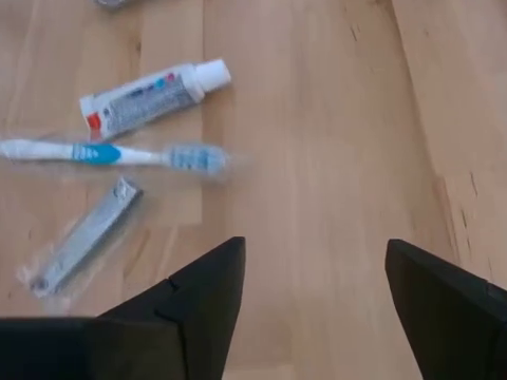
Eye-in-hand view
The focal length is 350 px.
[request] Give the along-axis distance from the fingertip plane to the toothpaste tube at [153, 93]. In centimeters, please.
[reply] 12.9 cm.
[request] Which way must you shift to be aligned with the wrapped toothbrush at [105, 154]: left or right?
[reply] Left.
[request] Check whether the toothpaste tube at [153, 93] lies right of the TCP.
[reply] Nope.
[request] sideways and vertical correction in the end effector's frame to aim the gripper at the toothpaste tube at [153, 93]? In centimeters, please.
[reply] Left 9.7 cm / up 3.8 cm.
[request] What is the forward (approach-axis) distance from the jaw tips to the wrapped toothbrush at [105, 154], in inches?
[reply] 4.3 in.
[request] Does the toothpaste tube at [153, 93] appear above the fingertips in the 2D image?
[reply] Yep.
